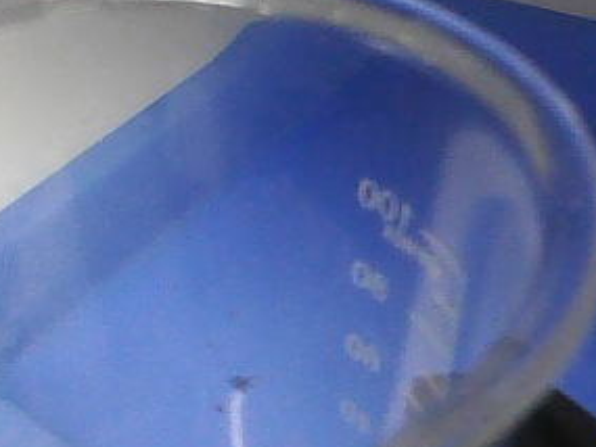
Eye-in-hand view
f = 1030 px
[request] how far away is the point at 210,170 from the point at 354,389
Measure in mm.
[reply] 120
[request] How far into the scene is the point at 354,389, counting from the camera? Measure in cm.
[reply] 25.5
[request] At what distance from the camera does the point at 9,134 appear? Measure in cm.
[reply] 38.6
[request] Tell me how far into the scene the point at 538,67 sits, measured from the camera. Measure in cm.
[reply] 38.7
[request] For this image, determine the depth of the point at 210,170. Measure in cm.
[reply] 35.1
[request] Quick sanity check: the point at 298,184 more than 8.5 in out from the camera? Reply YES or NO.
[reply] YES
